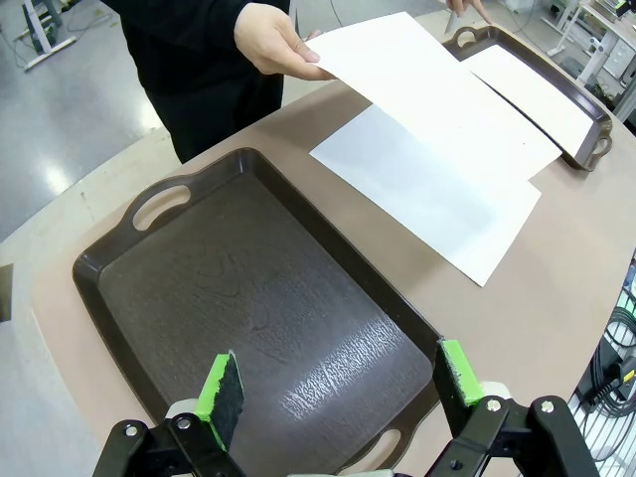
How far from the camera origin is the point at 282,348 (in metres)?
0.373

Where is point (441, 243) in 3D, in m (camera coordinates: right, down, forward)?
(0.161, 0.000, 0.447)

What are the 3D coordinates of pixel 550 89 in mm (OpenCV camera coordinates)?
(522, -346, 635)

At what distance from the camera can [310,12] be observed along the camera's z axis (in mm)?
2081

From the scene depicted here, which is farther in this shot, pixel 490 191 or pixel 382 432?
pixel 490 191

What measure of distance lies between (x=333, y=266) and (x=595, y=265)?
0.430 metres

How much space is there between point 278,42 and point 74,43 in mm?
2718

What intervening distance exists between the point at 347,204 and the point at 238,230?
0.468 feet

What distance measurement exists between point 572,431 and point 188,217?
0.440 metres

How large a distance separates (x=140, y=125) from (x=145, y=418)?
5.341 feet

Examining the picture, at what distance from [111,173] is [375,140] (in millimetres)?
1400

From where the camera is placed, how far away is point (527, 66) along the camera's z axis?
0.668 meters

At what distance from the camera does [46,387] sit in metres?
1.031

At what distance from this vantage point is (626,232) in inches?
19.36

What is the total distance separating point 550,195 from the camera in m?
0.505

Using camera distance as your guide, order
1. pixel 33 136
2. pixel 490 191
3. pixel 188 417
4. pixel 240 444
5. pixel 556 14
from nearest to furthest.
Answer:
1. pixel 188 417
2. pixel 240 444
3. pixel 490 191
4. pixel 33 136
5. pixel 556 14

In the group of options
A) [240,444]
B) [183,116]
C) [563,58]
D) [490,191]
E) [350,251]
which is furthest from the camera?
[563,58]

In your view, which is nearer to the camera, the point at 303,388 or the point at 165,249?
the point at 303,388

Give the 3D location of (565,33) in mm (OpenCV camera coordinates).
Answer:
(2027, -1720, 2052)

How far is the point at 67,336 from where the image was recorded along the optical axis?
1.175ft

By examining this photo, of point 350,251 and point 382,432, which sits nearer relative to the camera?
point 382,432

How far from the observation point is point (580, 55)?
2213 mm

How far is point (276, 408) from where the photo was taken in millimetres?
344
